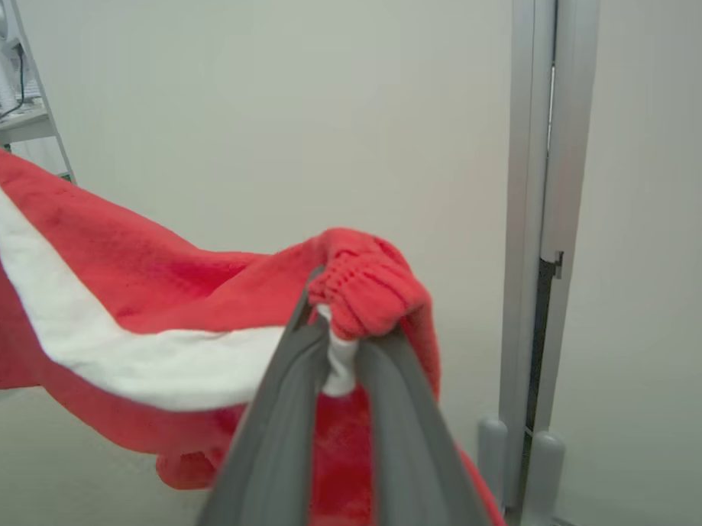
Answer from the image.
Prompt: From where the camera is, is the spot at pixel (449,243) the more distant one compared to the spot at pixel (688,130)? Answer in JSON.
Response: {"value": true}

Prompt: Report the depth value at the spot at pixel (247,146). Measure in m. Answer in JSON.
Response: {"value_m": 0.589}

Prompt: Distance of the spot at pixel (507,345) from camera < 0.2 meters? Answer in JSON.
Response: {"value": false}

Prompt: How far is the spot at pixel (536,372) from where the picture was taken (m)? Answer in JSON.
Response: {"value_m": 0.491}

